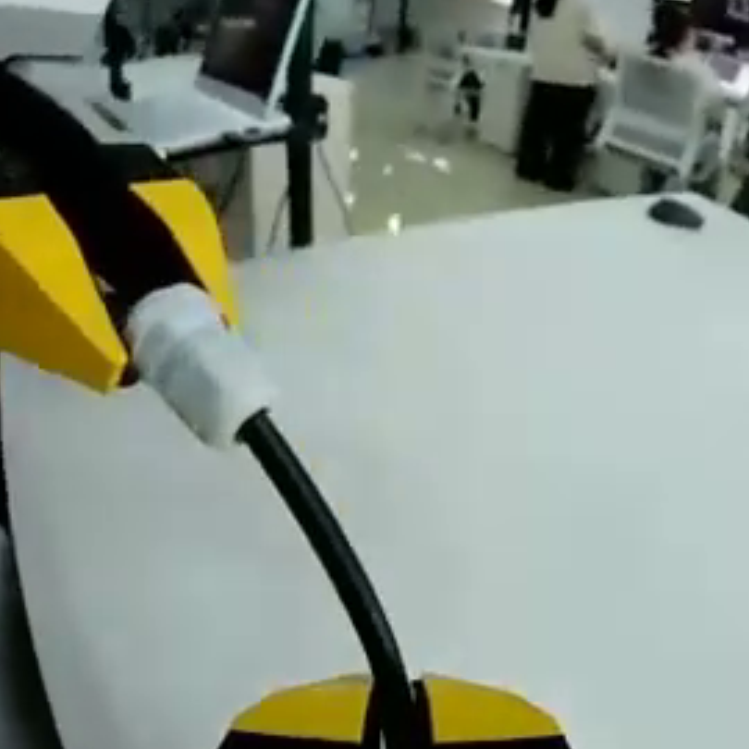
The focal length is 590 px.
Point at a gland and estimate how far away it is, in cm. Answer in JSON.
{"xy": [187, 364], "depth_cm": 10.3}
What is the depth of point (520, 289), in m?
0.597
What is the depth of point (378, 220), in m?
2.887
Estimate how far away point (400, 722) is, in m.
0.098
